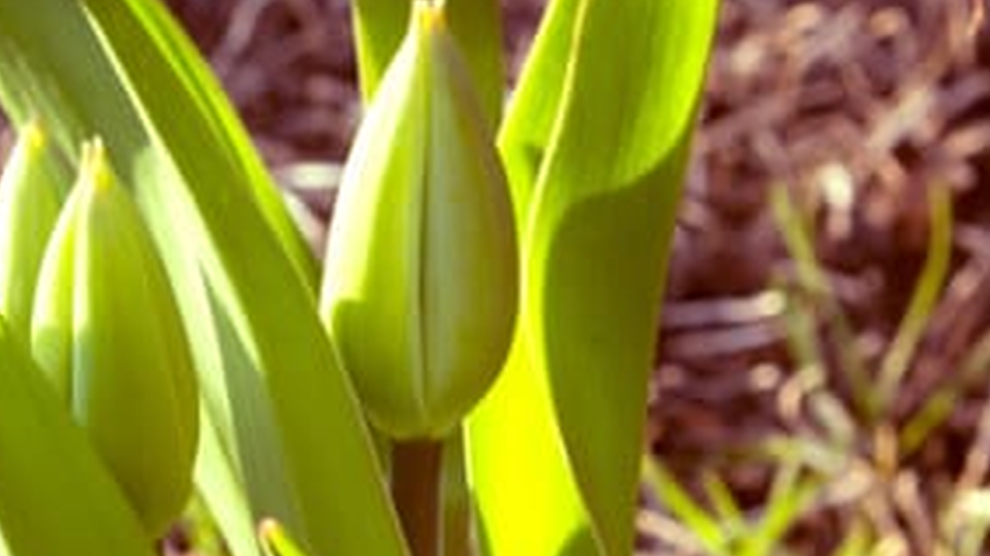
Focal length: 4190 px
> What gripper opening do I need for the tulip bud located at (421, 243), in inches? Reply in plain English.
Close to 0.8 inches.
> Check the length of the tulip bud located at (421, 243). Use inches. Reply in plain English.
It comes to about 1.9 inches.
